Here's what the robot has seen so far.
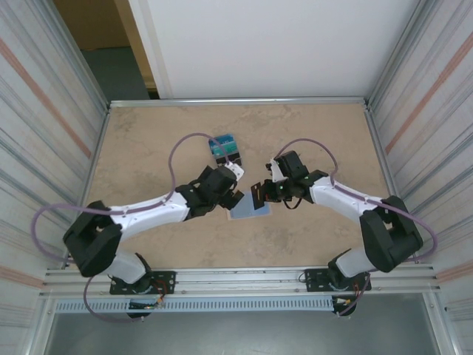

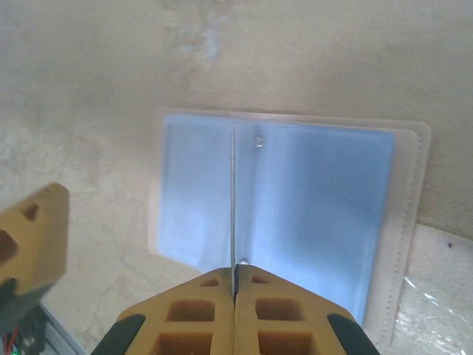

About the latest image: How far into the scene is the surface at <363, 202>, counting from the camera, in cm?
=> About 13.2 centimeters.
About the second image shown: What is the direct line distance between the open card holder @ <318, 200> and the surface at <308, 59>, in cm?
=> About 7.0 centimeters.
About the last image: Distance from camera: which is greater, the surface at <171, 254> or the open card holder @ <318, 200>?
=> The surface at <171, 254>.
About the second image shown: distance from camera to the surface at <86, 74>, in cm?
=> About 25.4 centimeters.
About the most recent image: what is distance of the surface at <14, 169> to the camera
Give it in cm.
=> About 36.2 centimeters.
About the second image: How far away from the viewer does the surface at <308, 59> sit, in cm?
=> About 14.4 centimeters.
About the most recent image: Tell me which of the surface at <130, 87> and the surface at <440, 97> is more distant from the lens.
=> The surface at <130, 87>.
